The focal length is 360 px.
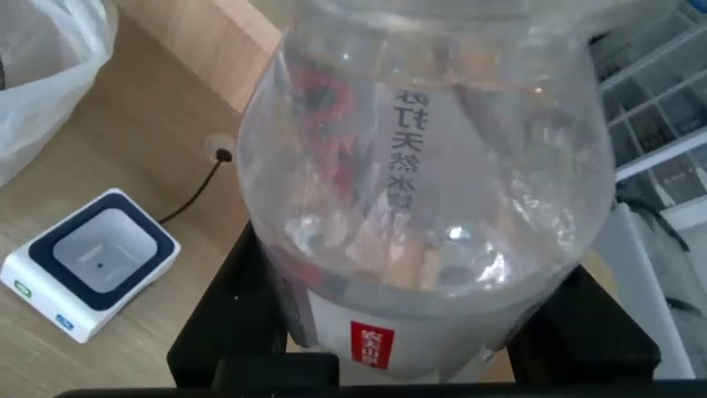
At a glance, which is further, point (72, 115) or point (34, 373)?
point (72, 115)

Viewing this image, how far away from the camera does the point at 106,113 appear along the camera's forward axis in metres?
0.427

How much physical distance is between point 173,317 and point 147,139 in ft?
0.720

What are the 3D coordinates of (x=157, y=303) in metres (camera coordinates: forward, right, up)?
(0.374, -0.205, -0.111)

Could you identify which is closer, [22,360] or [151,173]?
[22,360]

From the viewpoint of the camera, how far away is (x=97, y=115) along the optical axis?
0.420 meters

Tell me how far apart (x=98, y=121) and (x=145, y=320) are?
0.238 metres

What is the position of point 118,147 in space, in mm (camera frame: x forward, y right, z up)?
(418, -274, 59)

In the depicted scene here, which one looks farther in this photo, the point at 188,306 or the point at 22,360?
the point at 188,306

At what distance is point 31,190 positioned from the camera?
0.348 meters

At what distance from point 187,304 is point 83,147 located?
208mm

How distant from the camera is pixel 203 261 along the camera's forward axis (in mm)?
424

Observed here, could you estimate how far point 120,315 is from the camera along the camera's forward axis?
35.0 centimetres

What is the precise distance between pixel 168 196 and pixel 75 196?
9.0 centimetres

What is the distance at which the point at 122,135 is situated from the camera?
42.7cm

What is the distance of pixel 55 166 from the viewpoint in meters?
0.370

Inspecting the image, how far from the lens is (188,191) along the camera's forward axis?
0.450m
